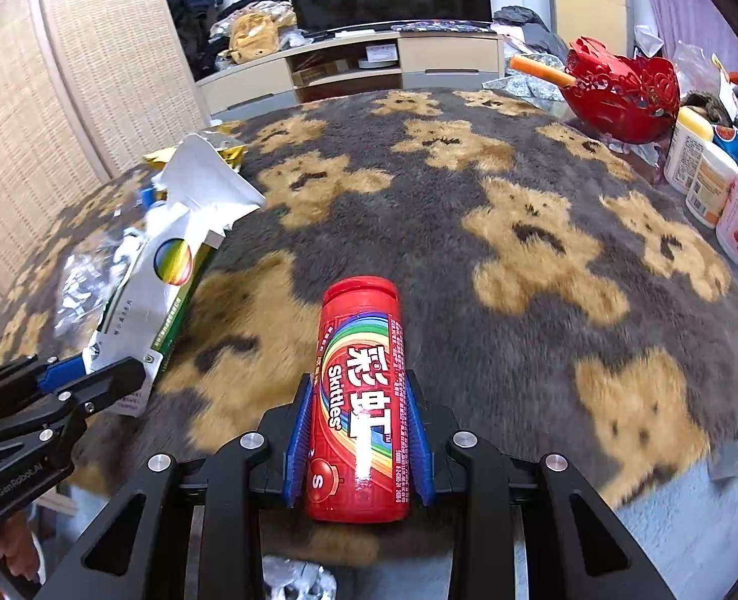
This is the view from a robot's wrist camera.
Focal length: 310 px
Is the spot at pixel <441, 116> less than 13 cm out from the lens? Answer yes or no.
No.

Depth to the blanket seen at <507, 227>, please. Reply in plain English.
I'd estimate 17.6 cm.

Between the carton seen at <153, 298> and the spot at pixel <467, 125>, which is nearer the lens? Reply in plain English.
The carton seen at <153, 298> is in front.

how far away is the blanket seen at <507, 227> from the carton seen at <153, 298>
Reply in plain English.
20.0 cm or so.

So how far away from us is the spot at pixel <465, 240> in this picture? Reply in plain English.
Somewhere near 17.3 cm.

